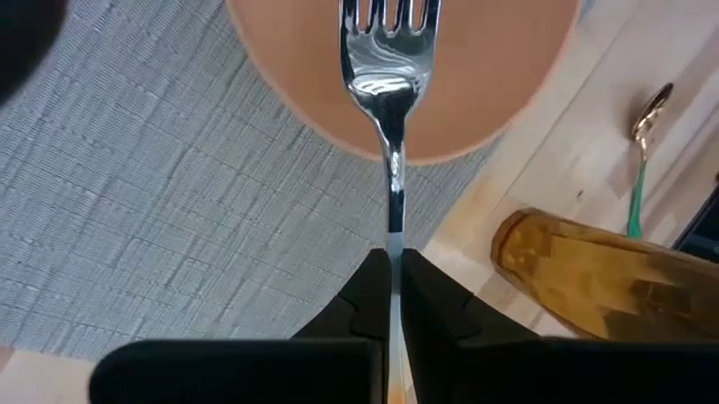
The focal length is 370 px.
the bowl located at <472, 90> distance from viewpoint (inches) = 6.6
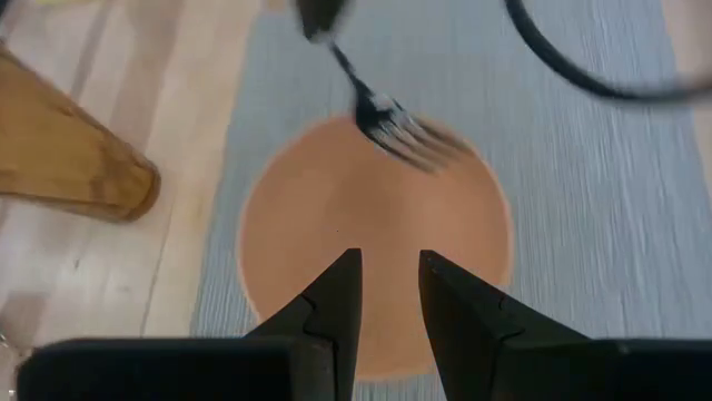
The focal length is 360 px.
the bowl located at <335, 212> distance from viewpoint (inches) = 10.6
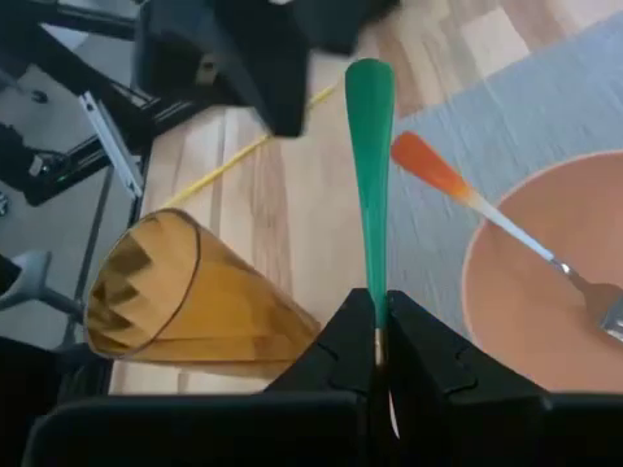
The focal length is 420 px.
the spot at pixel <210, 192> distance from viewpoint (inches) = 19.5
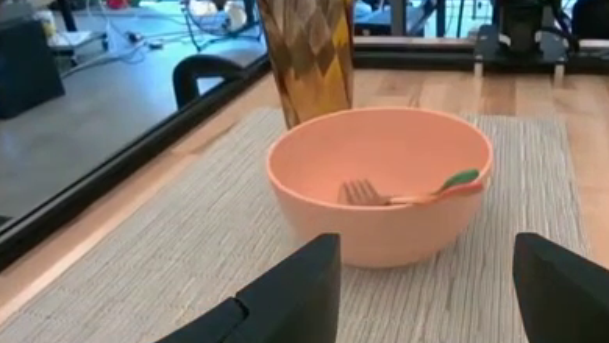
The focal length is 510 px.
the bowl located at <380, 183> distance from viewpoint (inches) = 15.4
